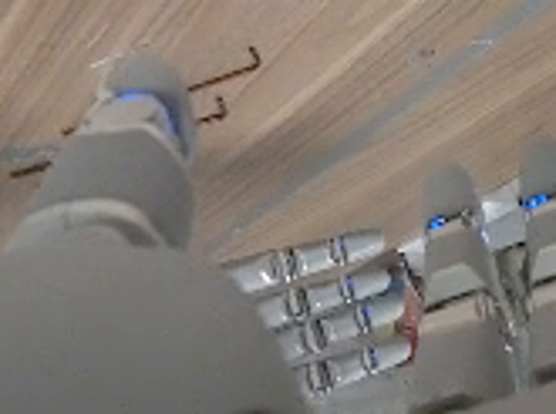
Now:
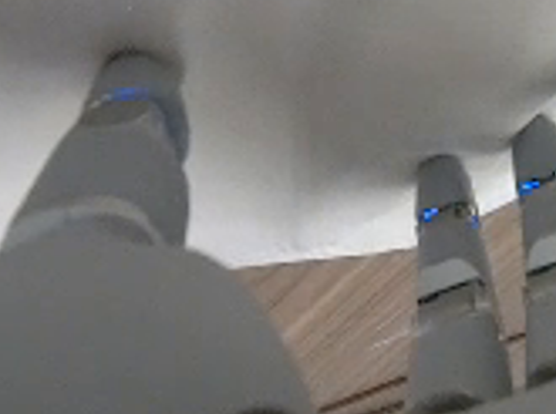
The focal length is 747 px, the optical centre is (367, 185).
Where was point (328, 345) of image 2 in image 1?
[45, 57]
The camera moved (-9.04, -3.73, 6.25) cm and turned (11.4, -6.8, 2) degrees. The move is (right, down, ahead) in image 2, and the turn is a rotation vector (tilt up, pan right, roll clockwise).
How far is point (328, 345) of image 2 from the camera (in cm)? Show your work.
Match in image 1: (45, 57)
Lens distortion: small, but non-square pixels can throw off triangulation
Depth by eye ~ 29.6 cm
